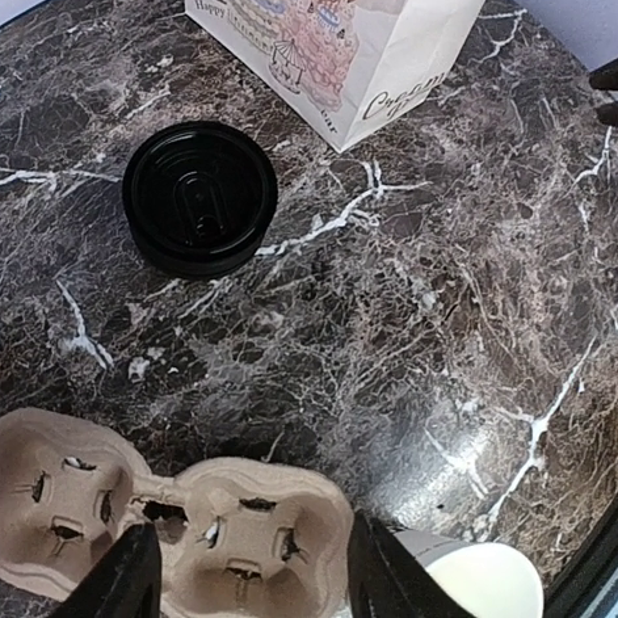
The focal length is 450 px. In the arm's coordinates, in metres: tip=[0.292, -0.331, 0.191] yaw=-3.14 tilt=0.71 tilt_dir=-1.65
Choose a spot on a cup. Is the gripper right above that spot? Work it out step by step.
Cup: pixel (494, 581)
Spot straight below the gripper: (235, 482)
Offset right in the image ≈ 0.111 m
Offset up in the image ≈ -0.049 m
Image right, in the arm's axes = (cos(yaw), sin(yaw)) = (cos(-3.14), sin(-3.14)) = (-1.000, -0.002)
Image up, in the arm's axes = (-sin(yaw), cos(yaw)) = (0.002, -1.000)
Move = offset right · image right + offset up · image up = 0.111 · (-1.000, -0.002) + (-0.049) · (0.002, -1.000) = (-0.111, 0.049) m
New position = tip + move = (0.292, -0.331) + (-0.111, 0.049) = (0.181, -0.282) m
Distance to move = √((-0.111)² + 0.049²) = 0.121 m
Lined up (within 0.02 m)? 0.121 ≥ 0.02, so no
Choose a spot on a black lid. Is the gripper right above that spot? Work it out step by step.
Black lid: pixel (198, 185)
Spot straight below the gripper: (235, 482)
Offset right in the image ≈ -0.022 m
Offset up in the image ≈ 0.169 m
Image right, in the arm's axes = (cos(yaw), sin(yaw)) = (cos(-3.14), sin(-3.14)) = (-1.000, -0.002)
Image up, in the arm's axes = (-sin(yaw), cos(yaw)) = (0.002, -1.000)
Move = offset right · image right + offset up · image up = -0.022 · (-1.000, -0.002) + 0.169 · (0.002, -1.000) = (0.022, -0.169) m
New position = tip + move = (0.292, -0.331) + (0.022, -0.169) = (0.314, -0.500) m
Distance to move = √(0.022² + (-0.169)²) = 0.170 m
Lined up (within 0.02 m)? 0.170 ≥ 0.02, so no
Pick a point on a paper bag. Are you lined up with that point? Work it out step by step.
Paper bag: pixel (353, 57)
Spot straight below the gripper: (235, 482)
Offset right in the image ≈ 0.071 m
Offset up in the image ≈ 0.241 m
Image right, in the arm's axes = (cos(yaw), sin(yaw)) = (cos(-3.14), sin(-3.14)) = (-1.000, -0.002)
Image up, in the arm's axes = (-sin(yaw), cos(yaw)) = (0.002, -1.000)
Move = offset right · image right + offset up · image up = 0.071 · (-1.000, -0.002) + 0.241 · (0.002, -1.000) = (-0.071, -0.241) m
New position = tip + move = (0.292, -0.331) + (-0.071, -0.241) = (0.221, -0.572) m
Distance to move = √((-0.071)² + (-0.241)²) = 0.251 m
Lined up (within 0.02 m)? 0.251 ≥ 0.02, so no
